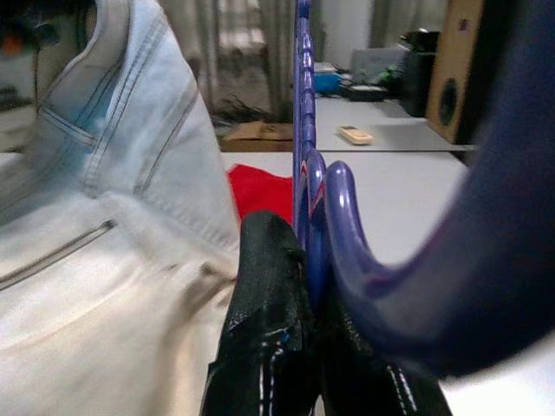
**Checking: how far is the point at column 364, row 146 from my camera right now (centimetres)?**
81.6

**Depth to the point at column 488, row 161, please. Give it in centimetres.**
5.1

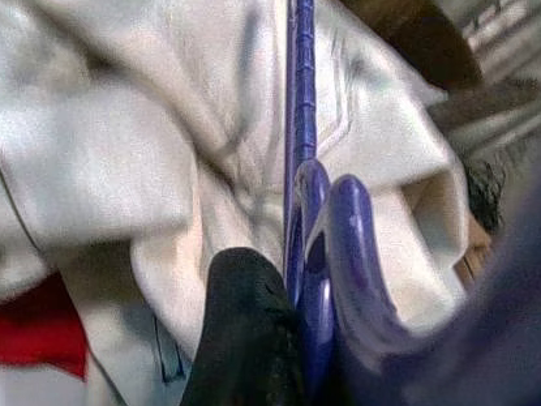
**Checking: how far is the purple hook at column 331, row 259 from my camera right now (centimetres)?**
7.1

**Depth to the point at column 407, row 345, please. Give it in centimetres.**
6.2

